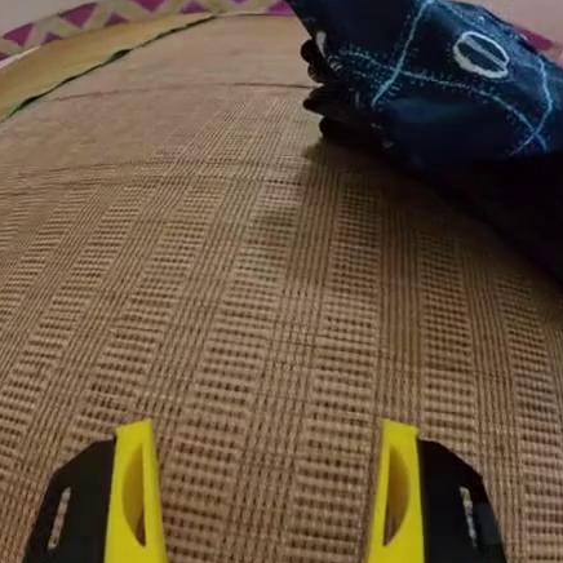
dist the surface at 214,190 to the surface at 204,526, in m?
It's about 0.298 m.
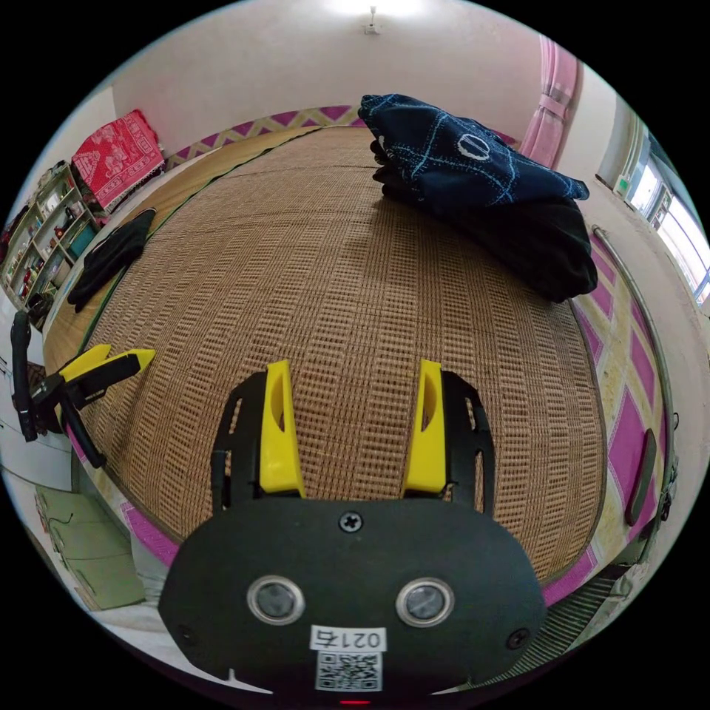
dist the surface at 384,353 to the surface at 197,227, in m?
It's about 0.505 m.
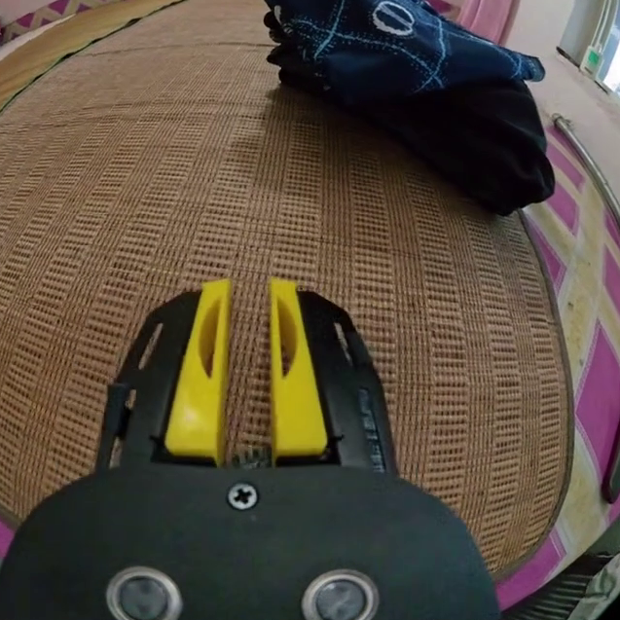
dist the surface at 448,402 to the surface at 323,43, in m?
It's about 0.364 m.
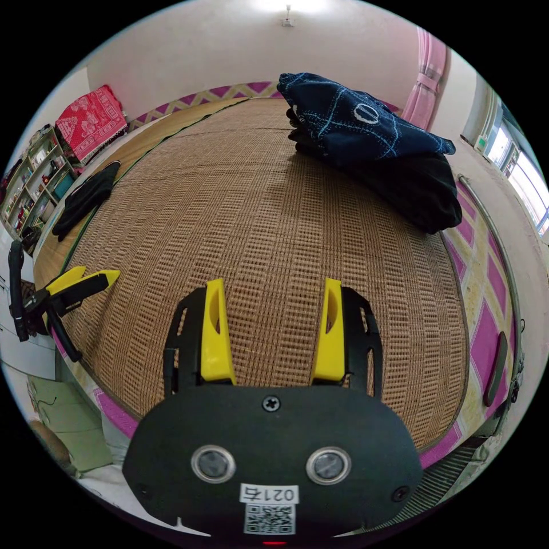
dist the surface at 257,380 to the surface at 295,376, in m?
It's about 0.044 m.
